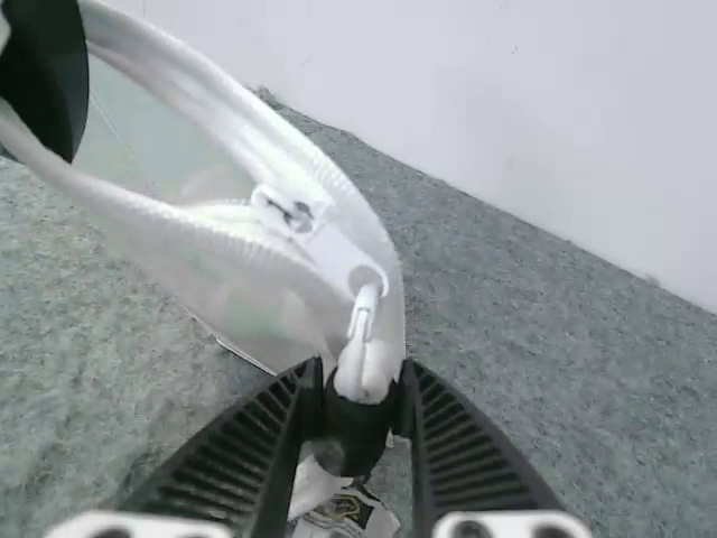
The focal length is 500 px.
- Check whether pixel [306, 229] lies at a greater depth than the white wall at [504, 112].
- Nope.
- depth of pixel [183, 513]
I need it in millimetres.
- 75 mm.
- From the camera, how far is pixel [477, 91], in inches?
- 16.4 in.
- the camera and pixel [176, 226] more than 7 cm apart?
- Yep.
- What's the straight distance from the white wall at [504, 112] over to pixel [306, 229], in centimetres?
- 34.8 cm.
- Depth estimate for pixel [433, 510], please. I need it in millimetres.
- 79 mm.
